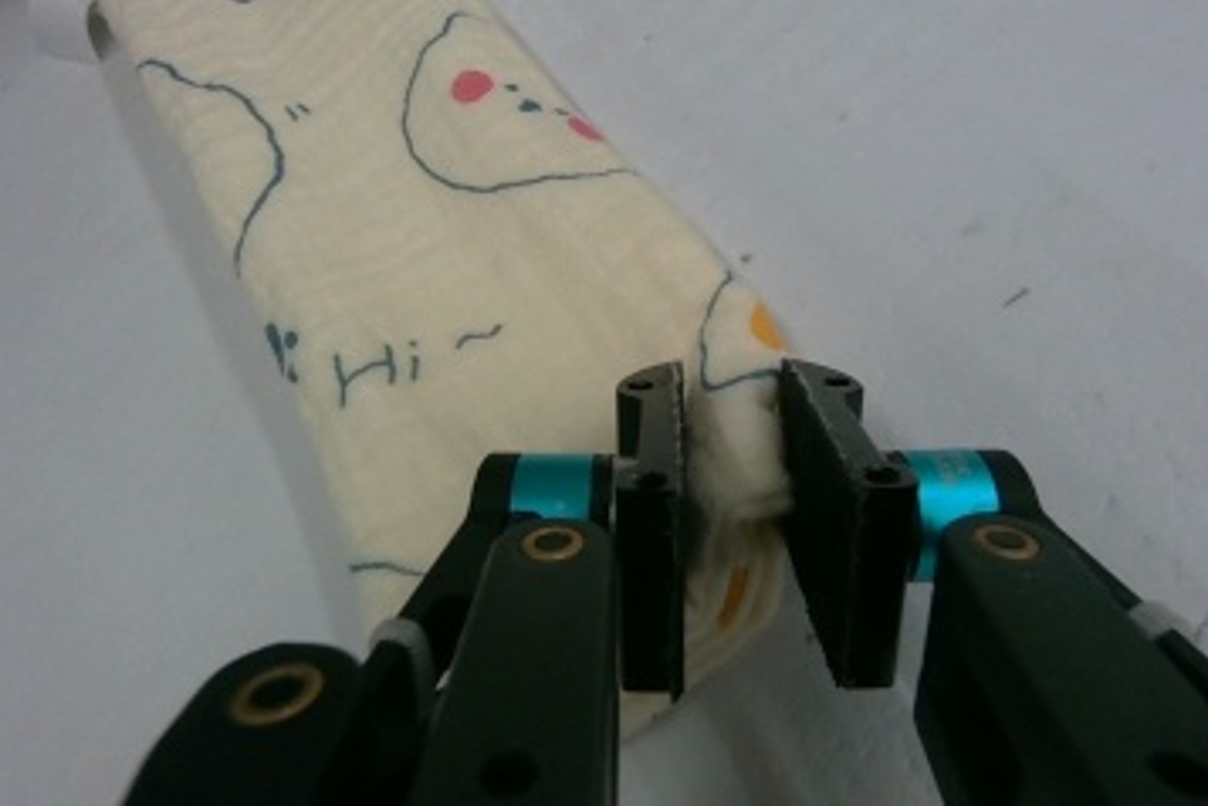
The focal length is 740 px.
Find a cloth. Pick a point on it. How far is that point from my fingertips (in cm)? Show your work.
Where the fingertips would meet: pixel (714, 442), depth ≈ 11.2 cm
Cloth: pixel (468, 265), depth ≈ 12.6 cm
Forward = object depth − fingertip depth = 12.6 − 11.2 = 1.4 cm
Right of the fingertips ≈ -4.1 cm
Down from the fingertips ≈ -2.9 cm
Total distance = √(forward² + right² + down²) = √(1.4² + (-4.1)² + (-2.9)²) = 5.2 cm
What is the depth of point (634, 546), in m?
0.072
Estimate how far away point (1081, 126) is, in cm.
12.5
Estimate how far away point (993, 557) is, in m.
0.066
